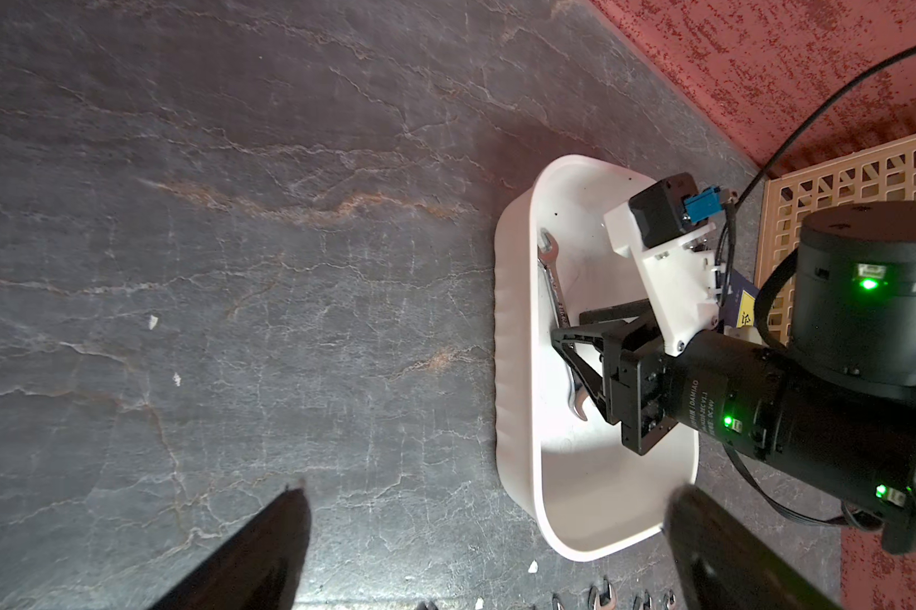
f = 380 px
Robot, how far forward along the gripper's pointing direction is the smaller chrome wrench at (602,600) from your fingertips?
~113mm
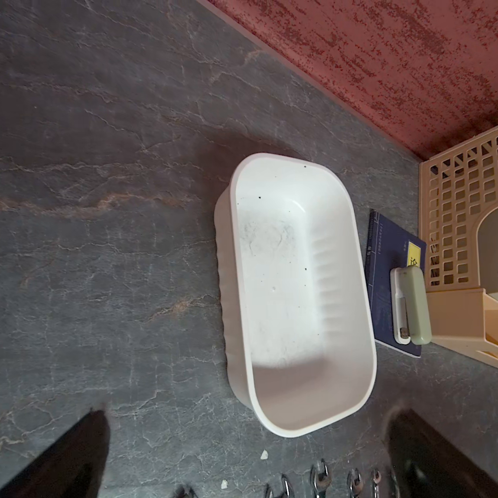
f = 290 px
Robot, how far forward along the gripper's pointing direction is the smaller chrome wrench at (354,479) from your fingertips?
~142mm
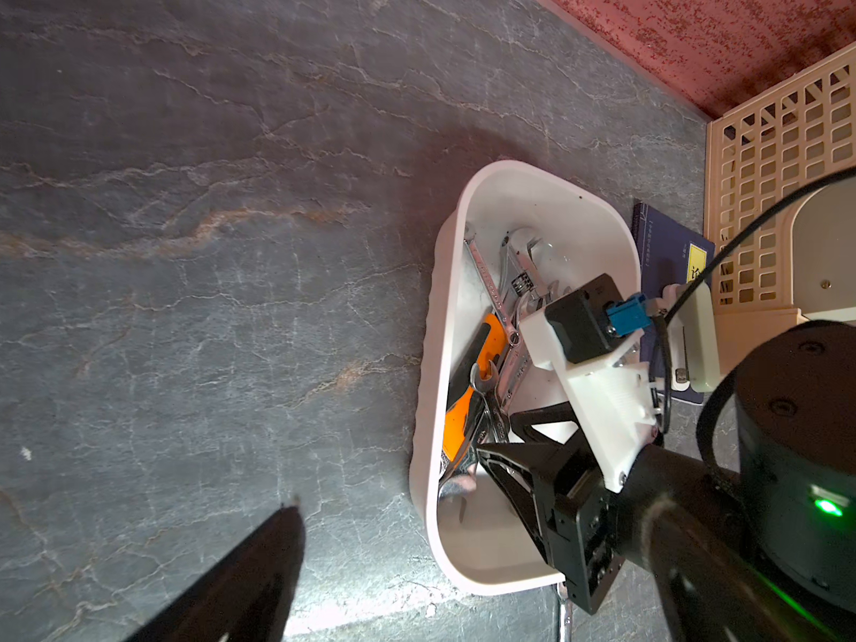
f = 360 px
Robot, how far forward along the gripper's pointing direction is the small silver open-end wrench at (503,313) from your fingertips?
~195mm
